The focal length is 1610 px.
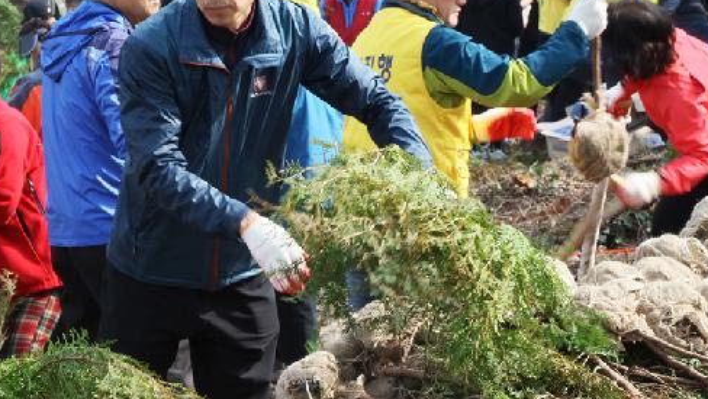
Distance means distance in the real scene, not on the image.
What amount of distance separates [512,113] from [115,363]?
229 cm

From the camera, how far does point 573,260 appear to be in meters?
6.62

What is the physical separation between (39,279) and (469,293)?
257 cm

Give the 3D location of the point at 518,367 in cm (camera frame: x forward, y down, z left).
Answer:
(383, 39, -38)

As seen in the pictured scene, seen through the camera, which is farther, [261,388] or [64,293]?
[64,293]

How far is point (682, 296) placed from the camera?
14.7ft

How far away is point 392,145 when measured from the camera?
3960 mm

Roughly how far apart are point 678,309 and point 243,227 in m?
1.37

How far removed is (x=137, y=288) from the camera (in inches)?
174

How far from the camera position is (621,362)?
14.2ft

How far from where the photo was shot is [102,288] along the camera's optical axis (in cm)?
518

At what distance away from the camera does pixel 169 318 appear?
4.40 m

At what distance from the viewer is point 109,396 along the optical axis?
3429 mm

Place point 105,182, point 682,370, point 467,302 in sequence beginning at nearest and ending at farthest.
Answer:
point 467,302, point 682,370, point 105,182

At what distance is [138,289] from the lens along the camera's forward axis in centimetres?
441

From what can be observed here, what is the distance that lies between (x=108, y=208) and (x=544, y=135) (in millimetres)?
5618

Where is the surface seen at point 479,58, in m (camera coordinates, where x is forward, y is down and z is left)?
(5.09, -0.44, -0.39)

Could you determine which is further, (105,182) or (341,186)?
(105,182)

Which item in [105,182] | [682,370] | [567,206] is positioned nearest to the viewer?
[682,370]

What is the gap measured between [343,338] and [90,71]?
4.71 feet

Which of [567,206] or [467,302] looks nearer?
[467,302]

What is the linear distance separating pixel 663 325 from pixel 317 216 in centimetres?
122

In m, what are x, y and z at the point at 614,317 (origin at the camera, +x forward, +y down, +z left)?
(4.25, 0.30, -0.67)
